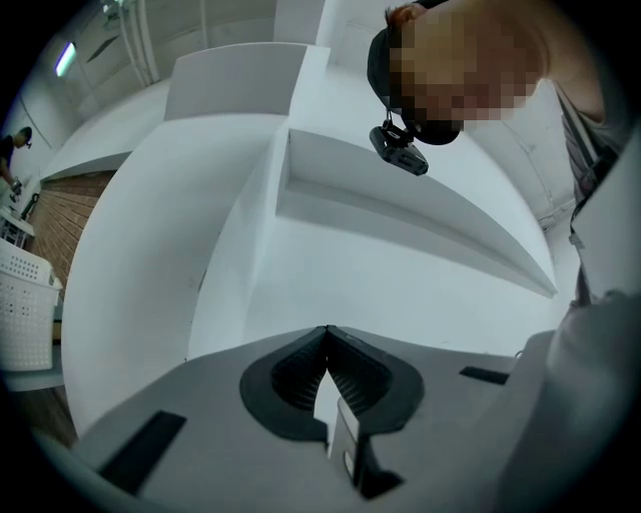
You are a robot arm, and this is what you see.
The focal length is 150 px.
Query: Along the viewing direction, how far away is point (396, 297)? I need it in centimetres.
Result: 37.8 cm
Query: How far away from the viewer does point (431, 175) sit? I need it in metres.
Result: 0.336 m
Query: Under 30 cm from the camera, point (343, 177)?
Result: no
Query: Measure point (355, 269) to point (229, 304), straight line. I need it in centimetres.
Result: 28.8 cm
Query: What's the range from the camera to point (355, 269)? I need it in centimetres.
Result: 38.0 cm
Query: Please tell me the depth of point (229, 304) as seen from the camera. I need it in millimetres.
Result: 207 mm
